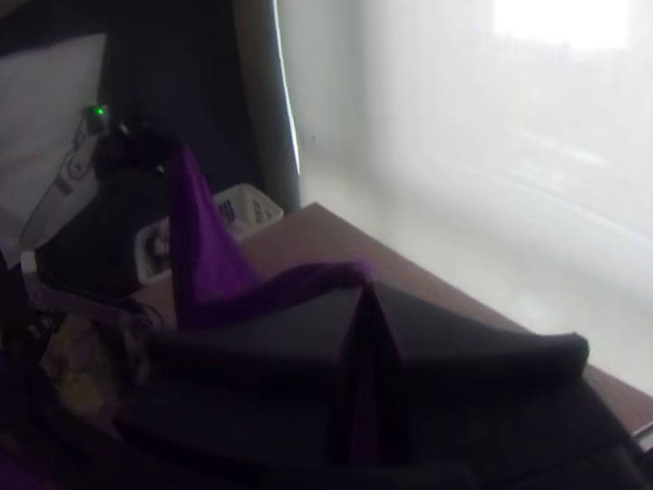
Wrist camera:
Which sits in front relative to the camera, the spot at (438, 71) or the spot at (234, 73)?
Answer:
spot at (438, 71)
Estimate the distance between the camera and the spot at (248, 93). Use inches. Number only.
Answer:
62.7
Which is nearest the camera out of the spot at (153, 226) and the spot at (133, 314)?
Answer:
spot at (133, 314)
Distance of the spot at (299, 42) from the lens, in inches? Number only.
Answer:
38.3
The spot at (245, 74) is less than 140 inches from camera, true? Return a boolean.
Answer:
True
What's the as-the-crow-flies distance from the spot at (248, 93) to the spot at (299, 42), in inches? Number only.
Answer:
28.4
